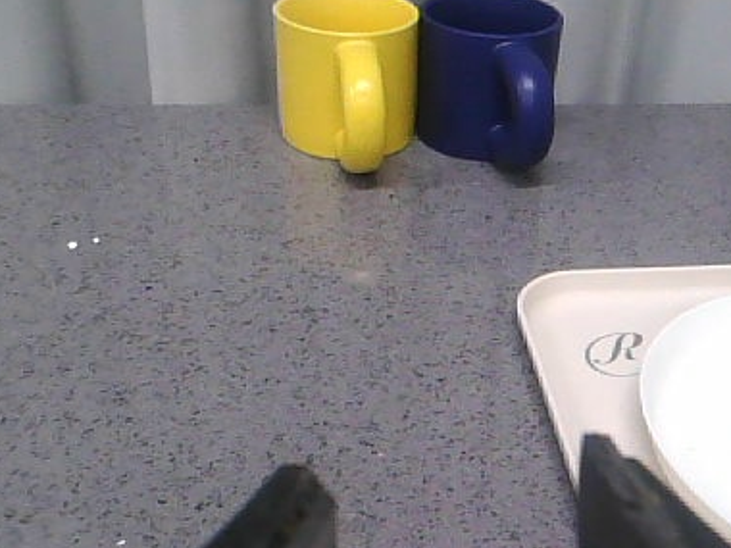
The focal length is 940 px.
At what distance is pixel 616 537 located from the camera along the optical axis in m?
0.105

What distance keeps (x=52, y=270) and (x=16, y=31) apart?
0.232 m

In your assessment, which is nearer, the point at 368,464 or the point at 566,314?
the point at 368,464

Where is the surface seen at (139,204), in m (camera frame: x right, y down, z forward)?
(-0.124, -0.038, 0.541)

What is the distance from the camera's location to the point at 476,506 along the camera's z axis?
344 mm

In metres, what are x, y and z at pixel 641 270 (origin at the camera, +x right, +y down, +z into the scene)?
(0.137, -0.002, 0.460)

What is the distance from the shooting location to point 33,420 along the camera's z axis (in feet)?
1.274

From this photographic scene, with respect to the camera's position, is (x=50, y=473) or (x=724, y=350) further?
(x=724, y=350)

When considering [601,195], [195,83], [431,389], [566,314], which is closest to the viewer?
[431,389]

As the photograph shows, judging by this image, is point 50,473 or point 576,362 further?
point 576,362

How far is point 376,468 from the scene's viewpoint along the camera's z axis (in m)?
0.362

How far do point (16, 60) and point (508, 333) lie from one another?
400 millimetres

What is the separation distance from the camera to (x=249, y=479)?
0.358 m

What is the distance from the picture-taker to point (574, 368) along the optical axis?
0.413 m

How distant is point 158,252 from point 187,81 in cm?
19.7

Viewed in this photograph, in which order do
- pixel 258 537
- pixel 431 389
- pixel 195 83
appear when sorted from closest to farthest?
pixel 258 537, pixel 431 389, pixel 195 83

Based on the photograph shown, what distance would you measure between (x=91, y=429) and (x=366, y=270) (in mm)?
161

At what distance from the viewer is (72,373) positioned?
1.356ft

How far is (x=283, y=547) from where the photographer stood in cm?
9.5

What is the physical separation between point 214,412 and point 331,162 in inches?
9.35

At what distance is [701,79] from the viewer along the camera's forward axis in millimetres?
669

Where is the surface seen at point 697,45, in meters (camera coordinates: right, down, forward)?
(0.234, -0.162, 0.656)

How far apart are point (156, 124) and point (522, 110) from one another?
9.60 inches
